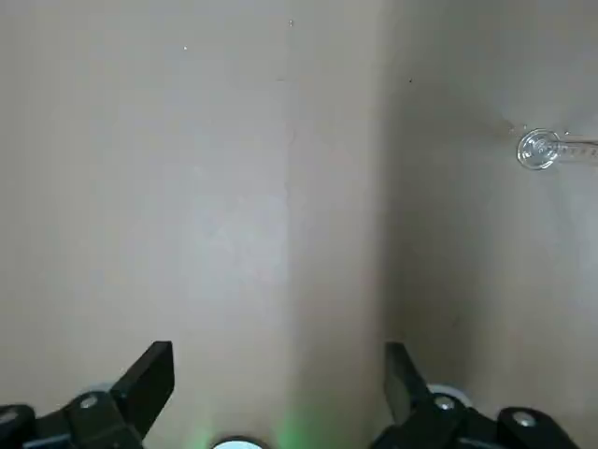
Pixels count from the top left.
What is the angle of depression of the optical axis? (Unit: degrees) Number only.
76
